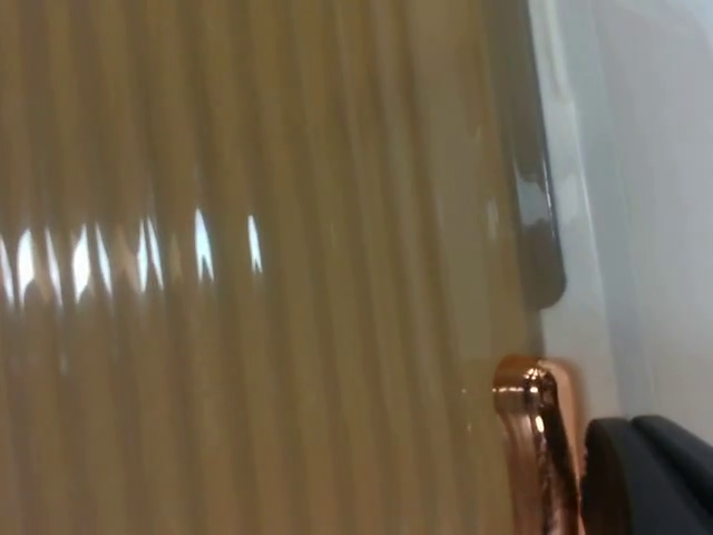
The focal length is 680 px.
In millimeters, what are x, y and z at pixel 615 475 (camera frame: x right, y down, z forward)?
(37, 28, 100)

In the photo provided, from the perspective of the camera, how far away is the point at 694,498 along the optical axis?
90 mm

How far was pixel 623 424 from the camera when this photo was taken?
0.114 meters

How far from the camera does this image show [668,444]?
105mm

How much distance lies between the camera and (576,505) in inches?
4.88

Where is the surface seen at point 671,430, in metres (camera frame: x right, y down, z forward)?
(0.050, 0.024, 0.111)

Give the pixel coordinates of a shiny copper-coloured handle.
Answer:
(537,447)

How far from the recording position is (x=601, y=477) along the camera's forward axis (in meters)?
0.110

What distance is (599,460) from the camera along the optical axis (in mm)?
110

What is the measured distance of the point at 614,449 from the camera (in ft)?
0.341

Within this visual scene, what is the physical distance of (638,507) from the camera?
8.8cm
